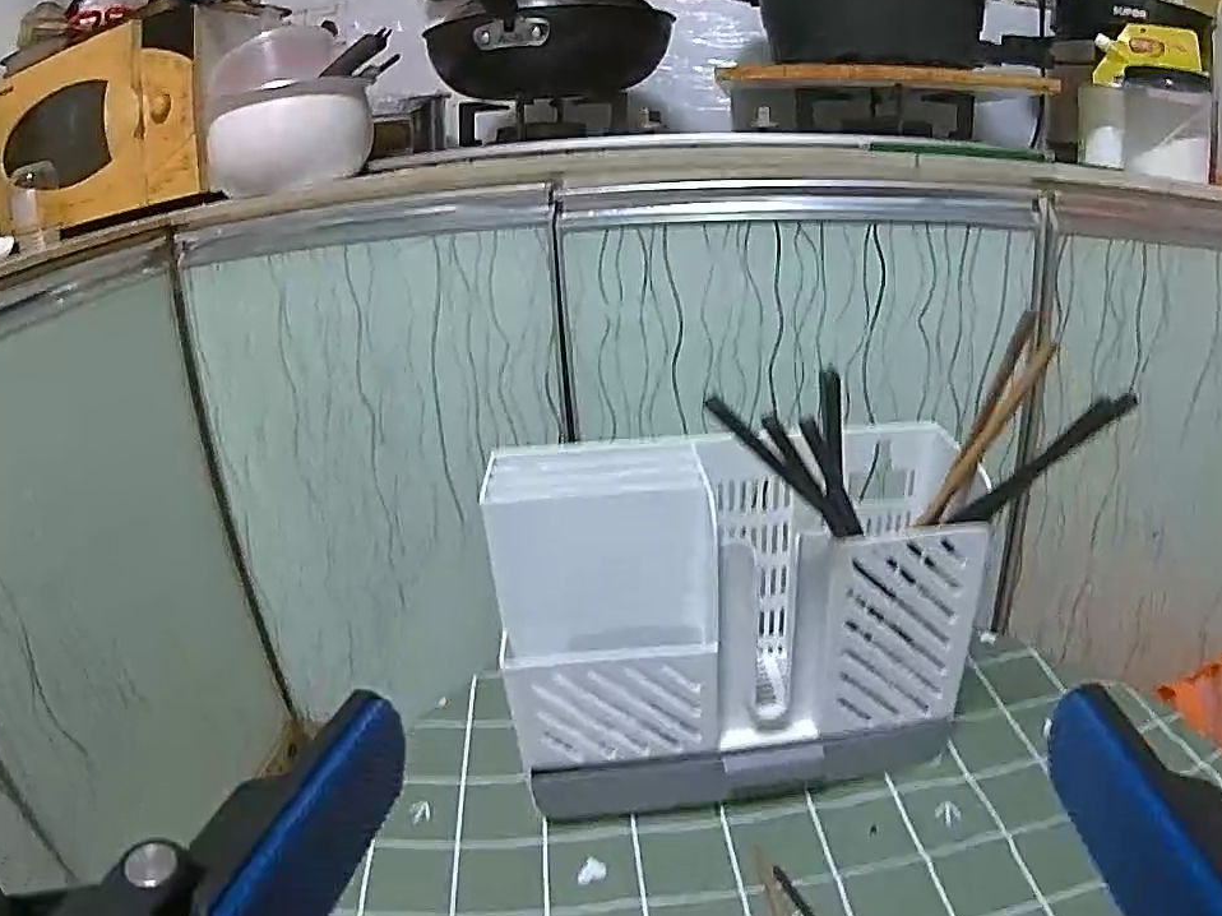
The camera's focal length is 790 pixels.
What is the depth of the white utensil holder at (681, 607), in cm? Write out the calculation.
Real size: about 24.1 cm
Edges: (501, 612), (991, 575)
Size in the image = sqrt((991 - 501)^2 + (612 - 575)^2) = 491 px
Distance from the camera = focal length * real size / size in the image = 790 * 24.1 / 491 = 38.8 cm
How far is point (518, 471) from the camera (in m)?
0.37
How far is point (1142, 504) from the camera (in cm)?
74.8
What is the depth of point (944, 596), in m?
0.37
